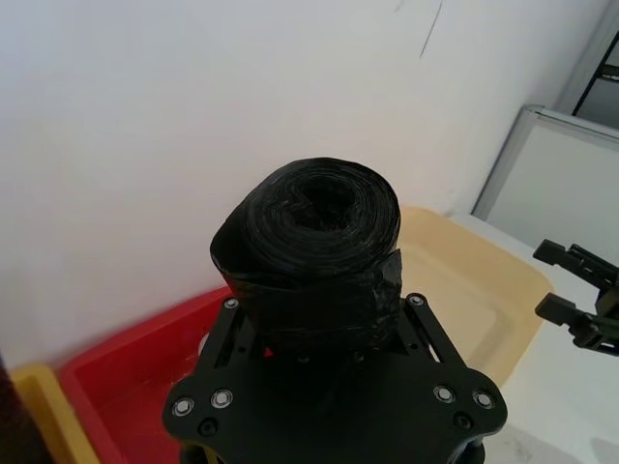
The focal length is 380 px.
Prompt: closer one? the surface at [473, 55] / the surface at [598, 327]
Response: The surface at [598, 327]

Prompt: Which is the closer of the two, the surface at [474, 277] or the surface at [348, 197]?
Response: The surface at [348, 197]

Prompt: distance from camera to the surface at [469, 280] (cm)?
Response: 64.0 cm

